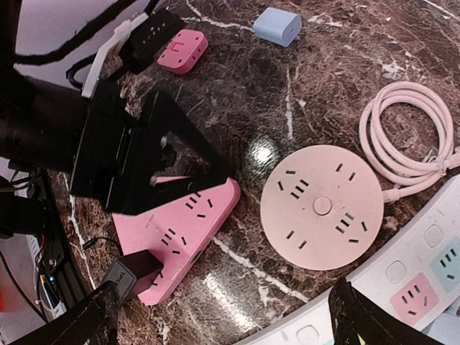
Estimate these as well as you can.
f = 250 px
Prompt: Which way do you shift the gripper sideways to narrow the gap between it and the pink socket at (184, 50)?
Response: Left

Prompt: Moving left or right — which one takes the gripper toward the black plug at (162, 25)?
Response: Left

Prompt: Quick one: is the pink socket farther from the lens than the black plug, or closer?
Response: Farther

Prompt: Retreating from the black plug: gripper down or up in the image?
Response: Down

